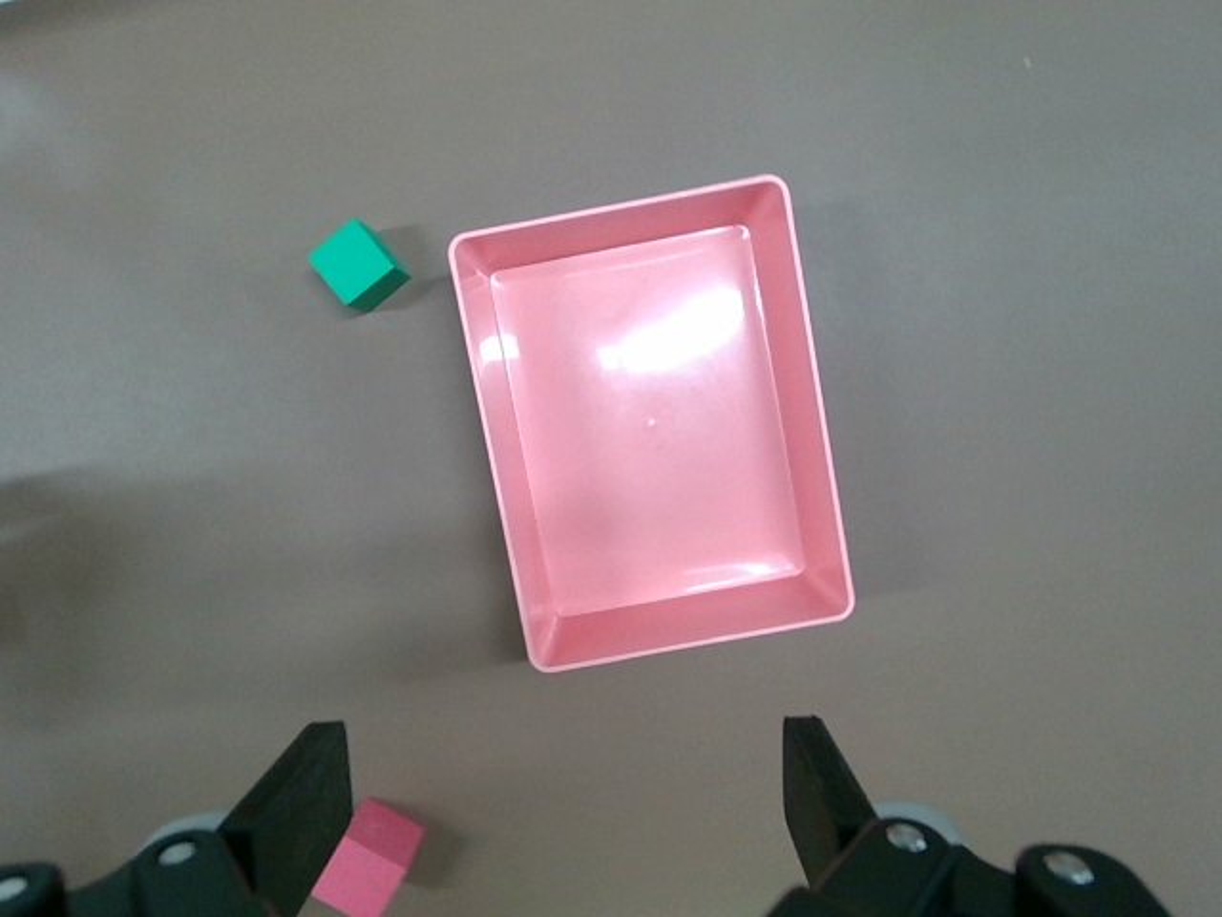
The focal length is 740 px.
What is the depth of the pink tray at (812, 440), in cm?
53.5
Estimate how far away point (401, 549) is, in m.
0.63
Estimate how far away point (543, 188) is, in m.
0.60
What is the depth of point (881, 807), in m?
0.65
